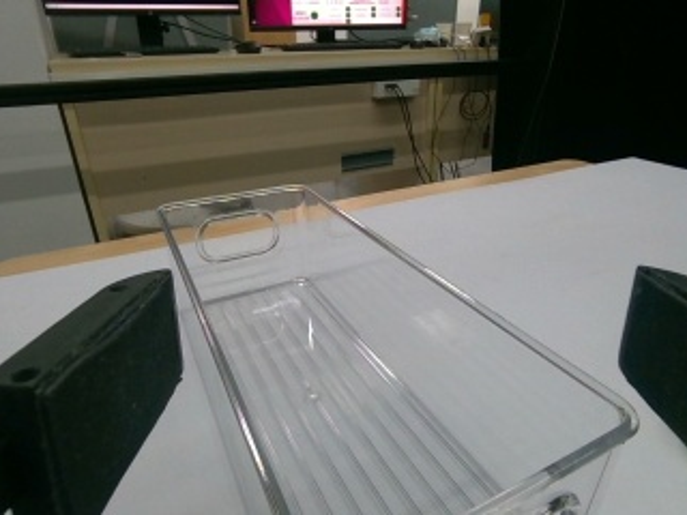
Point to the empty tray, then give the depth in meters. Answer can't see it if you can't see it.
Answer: <346, 395>, 0.24 m
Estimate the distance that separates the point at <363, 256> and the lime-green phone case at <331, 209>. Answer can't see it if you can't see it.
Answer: can't see it
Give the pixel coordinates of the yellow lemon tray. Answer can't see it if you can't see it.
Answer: can't see it
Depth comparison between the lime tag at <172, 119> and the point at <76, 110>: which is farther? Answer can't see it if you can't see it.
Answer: can't see it
